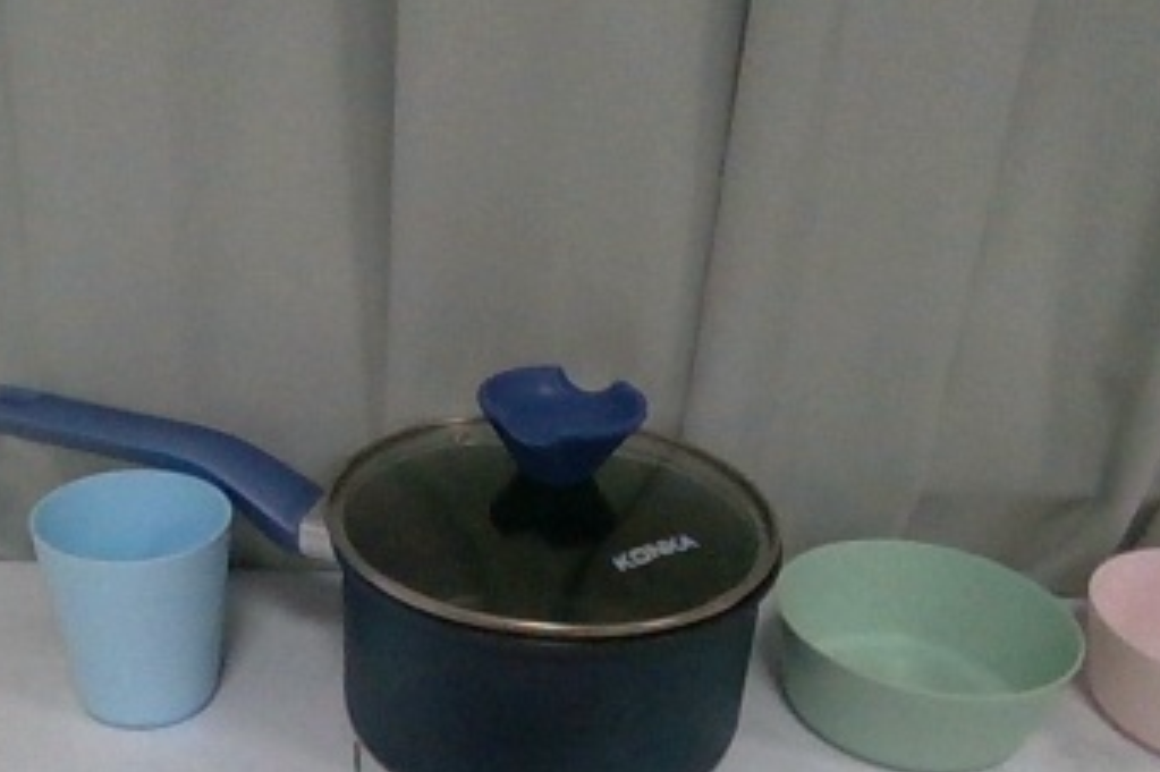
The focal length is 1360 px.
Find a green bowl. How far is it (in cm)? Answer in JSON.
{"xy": [926, 654], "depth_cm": 59.3}
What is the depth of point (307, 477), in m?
0.601
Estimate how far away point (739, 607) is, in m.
0.472
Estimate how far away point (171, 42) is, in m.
0.496
